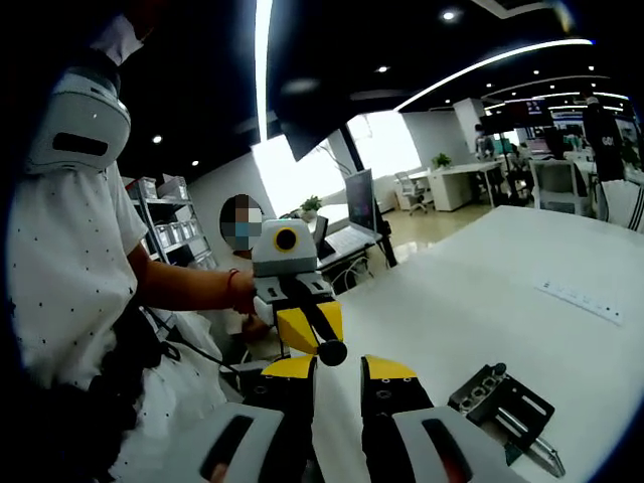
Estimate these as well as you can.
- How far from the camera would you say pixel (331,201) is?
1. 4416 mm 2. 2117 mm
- 1
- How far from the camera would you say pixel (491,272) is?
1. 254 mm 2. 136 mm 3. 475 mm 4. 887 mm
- 3
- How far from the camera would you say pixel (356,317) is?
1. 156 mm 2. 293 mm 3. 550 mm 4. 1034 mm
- 3
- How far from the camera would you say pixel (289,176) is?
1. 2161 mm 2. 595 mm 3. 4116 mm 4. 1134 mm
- 3
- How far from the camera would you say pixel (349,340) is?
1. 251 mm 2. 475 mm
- 2
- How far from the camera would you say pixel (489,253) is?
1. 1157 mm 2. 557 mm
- 2
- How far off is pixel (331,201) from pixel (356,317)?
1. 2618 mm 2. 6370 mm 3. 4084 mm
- 3
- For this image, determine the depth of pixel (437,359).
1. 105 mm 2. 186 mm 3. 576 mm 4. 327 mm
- 4
